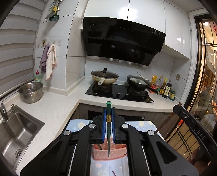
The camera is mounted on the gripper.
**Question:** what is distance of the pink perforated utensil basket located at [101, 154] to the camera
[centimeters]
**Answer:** 26.3 cm.

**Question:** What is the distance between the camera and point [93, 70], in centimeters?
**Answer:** 121.4 cm.

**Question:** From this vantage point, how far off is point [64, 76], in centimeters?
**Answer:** 65.3 cm.

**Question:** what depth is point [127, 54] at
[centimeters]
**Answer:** 100.1 cm.

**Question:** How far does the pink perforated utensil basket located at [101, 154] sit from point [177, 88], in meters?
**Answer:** 1.330 m.

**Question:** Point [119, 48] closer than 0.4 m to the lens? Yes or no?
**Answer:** No.

